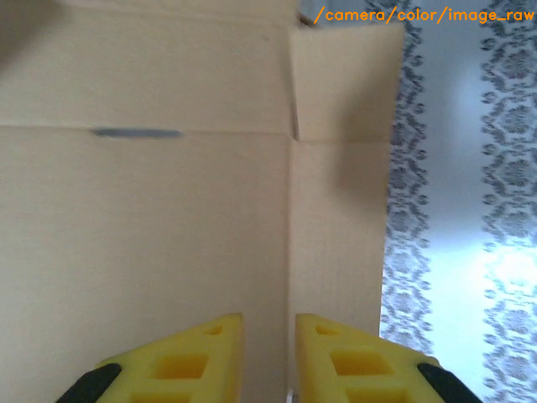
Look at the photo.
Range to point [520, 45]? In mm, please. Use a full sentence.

In this image, the depth of point [520, 45] is roughly 356 mm.

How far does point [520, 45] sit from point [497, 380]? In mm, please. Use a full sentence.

From point [497, 380] to point [520, 45] it is 398 mm.

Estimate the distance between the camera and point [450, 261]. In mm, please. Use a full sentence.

In this image, the depth of point [450, 261] is roughly 426 mm.

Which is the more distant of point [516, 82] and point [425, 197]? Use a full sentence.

Comparing point [425, 197] and point [516, 82], the more distant object is point [425, 197].

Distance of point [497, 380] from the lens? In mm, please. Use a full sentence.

The distance between the lens and point [497, 380] is 412 mm.

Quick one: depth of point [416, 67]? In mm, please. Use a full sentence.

The camera's distance to point [416, 67] comes out to 418 mm.

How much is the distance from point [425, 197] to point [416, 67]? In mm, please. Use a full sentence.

The segment joining point [425, 197] and point [416, 67] has a length of 167 mm.

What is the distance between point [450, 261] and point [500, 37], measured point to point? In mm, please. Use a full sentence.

In the real scene, point [450, 261] and point [500, 37] are separated by 269 mm, point to point.

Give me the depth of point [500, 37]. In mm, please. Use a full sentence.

The z-distance from the camera to point [500, 37] is 365 mm.

